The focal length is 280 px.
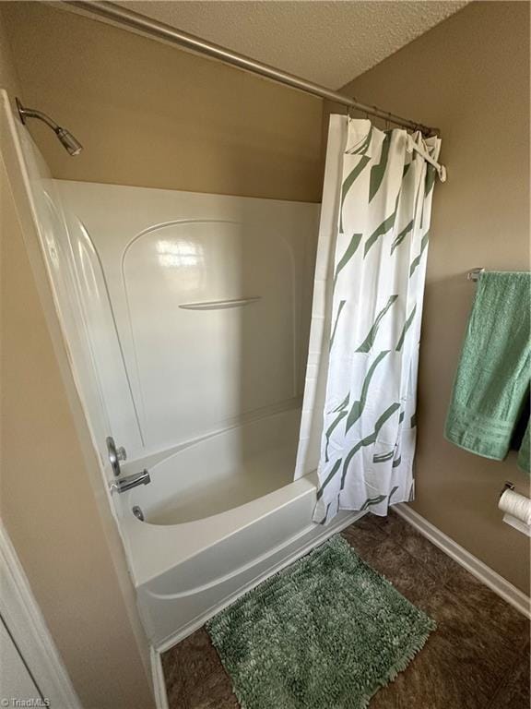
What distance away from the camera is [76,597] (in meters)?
0.62

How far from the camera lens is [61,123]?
3.89ft

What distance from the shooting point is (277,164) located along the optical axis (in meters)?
1.70

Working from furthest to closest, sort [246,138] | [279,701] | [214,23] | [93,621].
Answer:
1. [246,138]
2. [214,23]
3. [279,701]
4. [93,621]

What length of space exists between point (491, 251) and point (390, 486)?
1147 mm

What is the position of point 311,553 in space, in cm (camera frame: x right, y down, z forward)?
(23, 102, 147)

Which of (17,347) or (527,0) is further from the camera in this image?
(527,0)

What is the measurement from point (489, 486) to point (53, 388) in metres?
1.64

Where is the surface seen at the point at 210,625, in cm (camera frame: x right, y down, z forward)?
(-23, 112, 118)

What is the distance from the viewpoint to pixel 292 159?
1743 mm

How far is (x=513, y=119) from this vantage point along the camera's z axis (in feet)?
3.27

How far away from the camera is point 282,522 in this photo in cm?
130

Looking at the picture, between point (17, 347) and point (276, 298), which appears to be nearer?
point (17, 347)

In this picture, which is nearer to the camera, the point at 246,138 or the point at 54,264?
the point at 54,264

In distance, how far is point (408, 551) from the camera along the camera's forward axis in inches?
57.9

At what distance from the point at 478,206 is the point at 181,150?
1.37 metres

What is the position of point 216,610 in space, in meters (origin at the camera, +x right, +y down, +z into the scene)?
(-0.21, 1.10, 1.22)

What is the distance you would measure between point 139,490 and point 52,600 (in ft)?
3.15

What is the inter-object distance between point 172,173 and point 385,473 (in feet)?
6.01

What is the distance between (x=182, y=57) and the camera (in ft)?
4.38

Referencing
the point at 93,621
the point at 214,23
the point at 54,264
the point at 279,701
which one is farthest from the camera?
the point at 214,23

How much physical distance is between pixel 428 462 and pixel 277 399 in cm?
99

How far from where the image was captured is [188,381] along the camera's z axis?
66.6 inches
